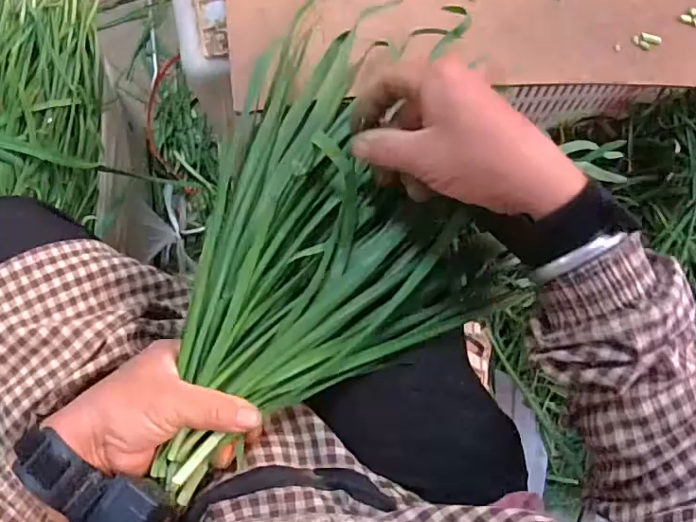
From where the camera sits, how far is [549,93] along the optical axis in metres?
0.638

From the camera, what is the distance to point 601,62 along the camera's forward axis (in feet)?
1.486

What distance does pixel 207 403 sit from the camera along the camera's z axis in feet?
1.032

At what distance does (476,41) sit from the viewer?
451 millimetres

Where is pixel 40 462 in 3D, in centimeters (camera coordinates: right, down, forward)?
(-17.1, 11.0, 27.8)

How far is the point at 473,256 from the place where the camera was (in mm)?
360

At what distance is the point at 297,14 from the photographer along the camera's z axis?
0.450 metres

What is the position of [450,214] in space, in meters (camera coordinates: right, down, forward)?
(0.062, -0.029, 0.351)

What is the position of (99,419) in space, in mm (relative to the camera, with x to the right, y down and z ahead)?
(-137, 86, 292)

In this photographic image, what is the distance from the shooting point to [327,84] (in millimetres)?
385

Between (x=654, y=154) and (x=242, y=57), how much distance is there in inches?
18.86

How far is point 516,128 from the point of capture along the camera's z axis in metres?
0.274

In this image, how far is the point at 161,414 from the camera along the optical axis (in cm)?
30.2
